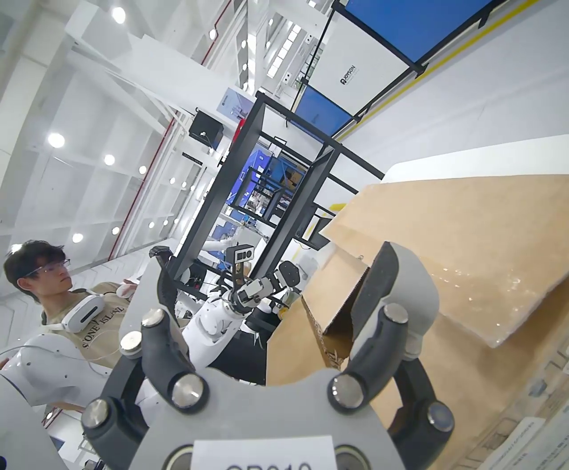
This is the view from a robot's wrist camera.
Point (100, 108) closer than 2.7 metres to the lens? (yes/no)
No
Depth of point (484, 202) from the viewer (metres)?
Close to 0.154 metres.
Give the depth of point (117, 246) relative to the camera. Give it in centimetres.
Roughly 568.6 centimetres from the viewpoint.
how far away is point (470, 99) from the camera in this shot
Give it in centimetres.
127.4 centimetres, roughly.
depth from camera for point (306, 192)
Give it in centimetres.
Depth: 90.9 centimetres.
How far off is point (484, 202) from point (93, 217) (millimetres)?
Around 6641 millimetres, point to point.
